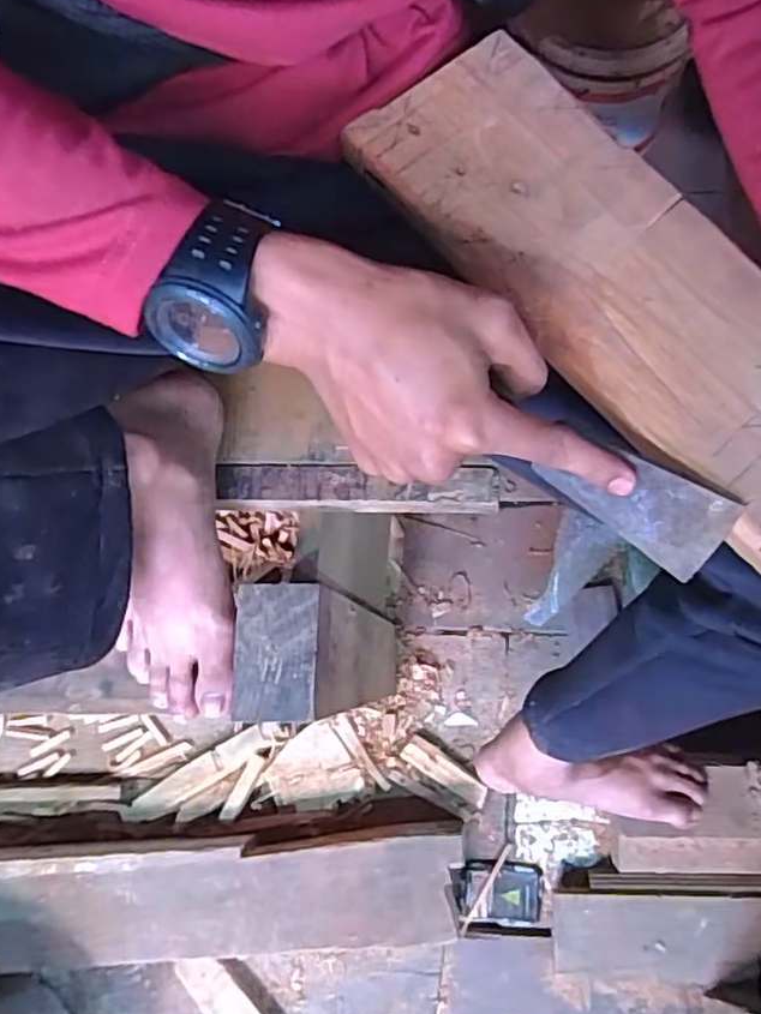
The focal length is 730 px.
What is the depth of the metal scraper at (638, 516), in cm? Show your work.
Edge pixels: (531, 465), (701, 569)
Real size ~ 9.6 cm
Apparent size = sqrt((701 - 531)**2 + (569 - 465)**2) = 199 px
Distance from the camera = focal length * real size / apparent size = 730 * 9.6 / 199 = 35.2 cm
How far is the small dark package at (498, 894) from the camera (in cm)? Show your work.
Edge pixels: (452, 890), (544, 890)
Real size ~ 11.4 cm
Apparent size = 544 - 452 = 92 px
Distance from the camera = focal length * real size / apparent size = 730 * 11.4 / 92 = 90.5 cm
